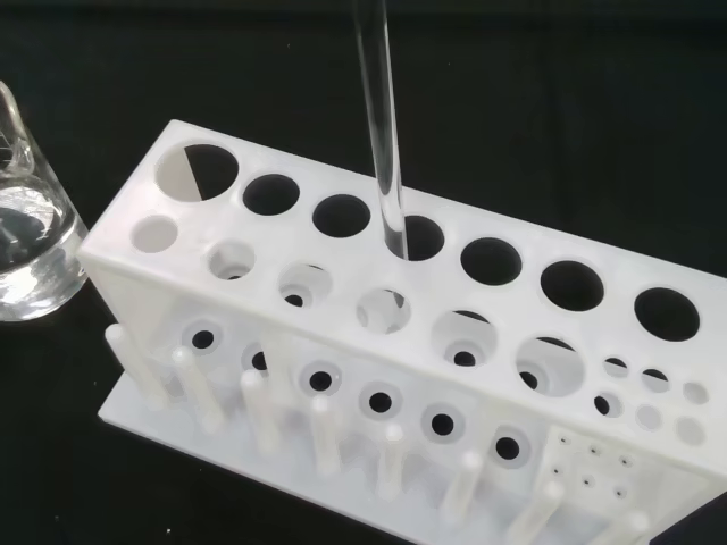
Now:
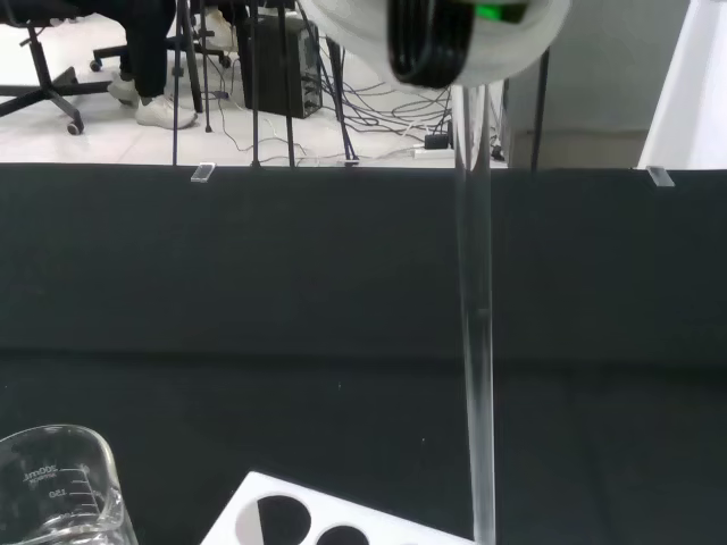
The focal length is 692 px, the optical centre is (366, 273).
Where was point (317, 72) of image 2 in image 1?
out of view
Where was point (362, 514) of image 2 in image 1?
[294, 164]
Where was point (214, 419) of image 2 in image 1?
[150, 79]
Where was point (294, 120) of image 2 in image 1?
out of view
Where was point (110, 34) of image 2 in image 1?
out of view
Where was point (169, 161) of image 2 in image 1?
out of view
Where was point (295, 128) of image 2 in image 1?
out of view
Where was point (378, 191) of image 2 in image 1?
out of view
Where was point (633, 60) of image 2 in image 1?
out of view
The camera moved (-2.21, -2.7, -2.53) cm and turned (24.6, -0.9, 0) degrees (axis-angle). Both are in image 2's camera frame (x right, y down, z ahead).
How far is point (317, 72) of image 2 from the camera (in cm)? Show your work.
In image 1: out of view, so can't triangulate
Depth ≈ 296.6 cm
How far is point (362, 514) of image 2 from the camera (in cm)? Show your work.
In image 1: (294, 164)
Lens distortion: small
With the camera's turn undone = (294, 164) rotated by (-24.6, 0.9, 0) degrees = (303, 467)
Disparity in x = 303 − 362 = -59 px
Pixels from centre = 303 − 366 = -63 px
Depth = (focal length × move right − pixels from centre × move ahead) / disparity = (692 × (-2.21) − (-63) × (-2.53)) / (-59) = (-1529.32 − 159.39) / (-59) = -1688.71 / (-59) = 28.6 cm
